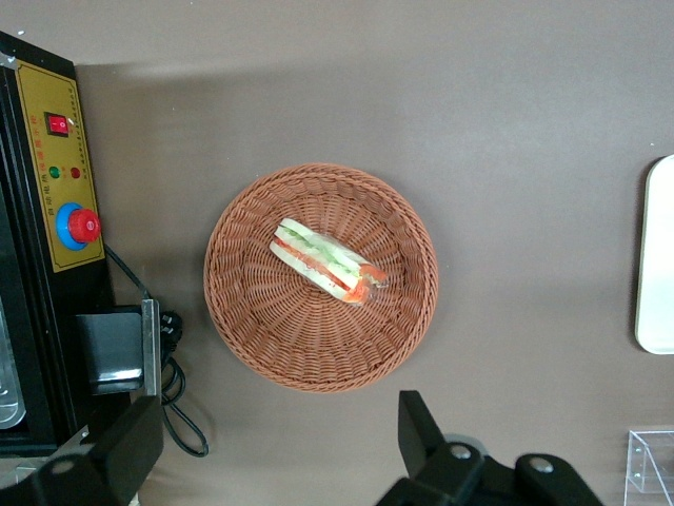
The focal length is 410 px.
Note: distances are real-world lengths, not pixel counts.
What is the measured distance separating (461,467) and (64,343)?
20.41 inches

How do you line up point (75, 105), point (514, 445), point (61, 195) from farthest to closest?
point (514, 445), point (75, 105), point (61, 195)

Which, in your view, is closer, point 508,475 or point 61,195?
point 508,475

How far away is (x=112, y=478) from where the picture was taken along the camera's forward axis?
109mm

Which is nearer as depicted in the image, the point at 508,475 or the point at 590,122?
the point at 508,475

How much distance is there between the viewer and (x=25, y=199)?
1.396 feet

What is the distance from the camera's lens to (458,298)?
1.844 ft

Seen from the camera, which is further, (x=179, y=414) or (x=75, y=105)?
(x=179, y=414)

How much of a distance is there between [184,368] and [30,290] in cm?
23.5

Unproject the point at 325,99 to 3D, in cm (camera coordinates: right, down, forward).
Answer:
(-1.8, -20.3, 52.1)

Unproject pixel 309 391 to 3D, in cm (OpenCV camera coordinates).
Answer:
(-4.1, 17.6, 53.8)

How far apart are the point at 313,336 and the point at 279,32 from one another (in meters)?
0.398

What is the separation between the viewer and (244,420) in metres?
0.611

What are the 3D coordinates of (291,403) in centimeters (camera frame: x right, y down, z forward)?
(-7.2, 21.4, 60.2)

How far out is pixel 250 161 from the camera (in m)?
0.540

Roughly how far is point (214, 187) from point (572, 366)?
1.823 ft

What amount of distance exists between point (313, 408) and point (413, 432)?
511 millimetres

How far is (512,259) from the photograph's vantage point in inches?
21.60

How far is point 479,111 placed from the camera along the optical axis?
1.690 feet

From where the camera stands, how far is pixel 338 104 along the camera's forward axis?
522mm

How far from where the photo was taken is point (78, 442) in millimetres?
488

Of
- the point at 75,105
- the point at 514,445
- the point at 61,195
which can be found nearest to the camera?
the point at 61,195

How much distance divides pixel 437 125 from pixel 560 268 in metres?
0.253
